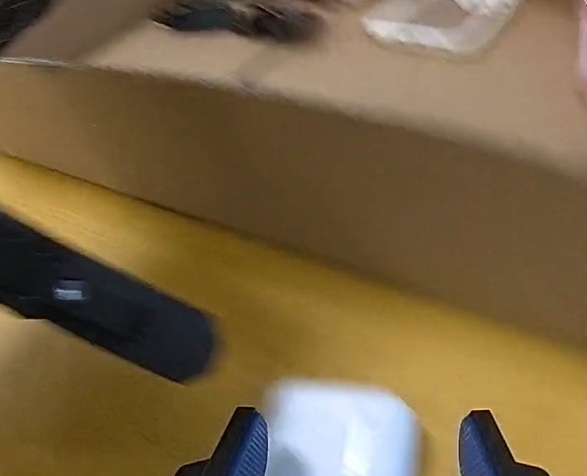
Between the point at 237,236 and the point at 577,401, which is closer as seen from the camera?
the point at 577,401

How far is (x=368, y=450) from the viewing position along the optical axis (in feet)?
0.393

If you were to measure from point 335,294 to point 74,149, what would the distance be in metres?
0.137

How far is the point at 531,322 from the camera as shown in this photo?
0.145 meters

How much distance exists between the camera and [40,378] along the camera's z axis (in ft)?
0.565

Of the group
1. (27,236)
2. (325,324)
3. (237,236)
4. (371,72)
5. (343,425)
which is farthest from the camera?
(371,72)

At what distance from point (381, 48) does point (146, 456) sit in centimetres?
26.7

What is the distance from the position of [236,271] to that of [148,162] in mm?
55

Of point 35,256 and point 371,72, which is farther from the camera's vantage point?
point 371,72

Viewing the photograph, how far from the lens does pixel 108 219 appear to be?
0.748ft

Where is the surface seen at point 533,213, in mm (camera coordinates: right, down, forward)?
(56, -7, 110)

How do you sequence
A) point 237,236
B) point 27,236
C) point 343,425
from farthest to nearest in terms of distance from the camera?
point 237,236
point 343,425
point 27,236

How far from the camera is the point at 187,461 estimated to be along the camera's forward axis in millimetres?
144

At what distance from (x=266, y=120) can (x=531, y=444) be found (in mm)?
123

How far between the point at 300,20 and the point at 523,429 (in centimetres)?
28.4

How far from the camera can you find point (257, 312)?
0.181 metres

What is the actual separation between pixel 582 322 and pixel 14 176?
298 millimetres

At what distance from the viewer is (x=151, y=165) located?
190 millimetres

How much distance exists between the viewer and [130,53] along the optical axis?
13.82 inches

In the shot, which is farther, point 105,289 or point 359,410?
point 359,410

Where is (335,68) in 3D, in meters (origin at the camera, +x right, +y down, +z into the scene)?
(0.023, -0.101, 0.289)

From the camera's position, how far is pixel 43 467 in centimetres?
14.7

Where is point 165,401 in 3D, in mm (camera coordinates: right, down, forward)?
(-44, 54, 160)
